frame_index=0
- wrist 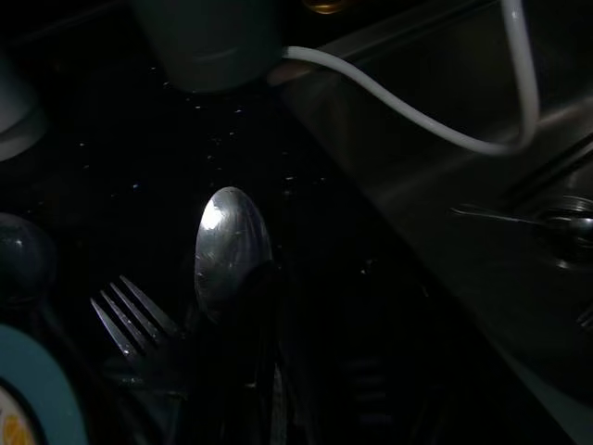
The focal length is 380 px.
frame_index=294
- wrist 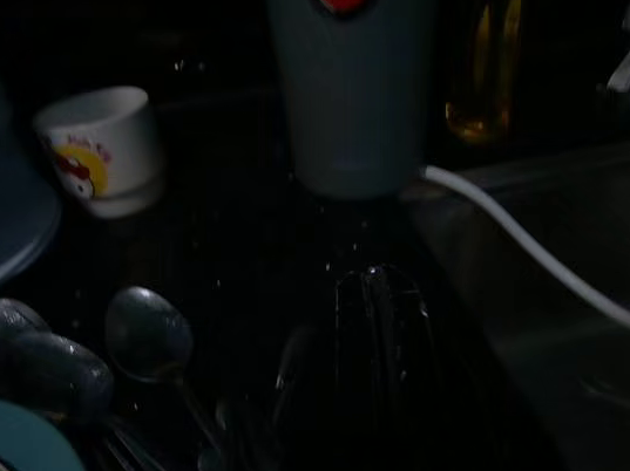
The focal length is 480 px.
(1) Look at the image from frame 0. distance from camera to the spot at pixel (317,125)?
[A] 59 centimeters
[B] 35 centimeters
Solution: [B] 35 centimeters
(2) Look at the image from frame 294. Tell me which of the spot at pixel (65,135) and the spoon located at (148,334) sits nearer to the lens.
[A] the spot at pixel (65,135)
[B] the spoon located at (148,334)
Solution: [B] the spoon located at (148,334)
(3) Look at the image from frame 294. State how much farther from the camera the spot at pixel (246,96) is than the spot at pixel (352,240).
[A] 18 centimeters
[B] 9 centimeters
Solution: [B] 9 centimeters
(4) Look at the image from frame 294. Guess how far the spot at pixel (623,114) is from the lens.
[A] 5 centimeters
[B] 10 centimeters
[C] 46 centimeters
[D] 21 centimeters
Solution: [C] 46 centimeters
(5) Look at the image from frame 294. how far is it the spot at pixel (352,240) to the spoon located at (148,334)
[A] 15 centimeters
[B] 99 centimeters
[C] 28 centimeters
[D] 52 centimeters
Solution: [A] 15 centimeters
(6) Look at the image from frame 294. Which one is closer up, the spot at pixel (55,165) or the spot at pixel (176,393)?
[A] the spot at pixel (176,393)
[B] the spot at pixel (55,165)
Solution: [A] the spot at pixel (176,393)
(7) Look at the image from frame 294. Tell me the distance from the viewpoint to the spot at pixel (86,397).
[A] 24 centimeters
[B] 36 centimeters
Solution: [A] 24 centimeters
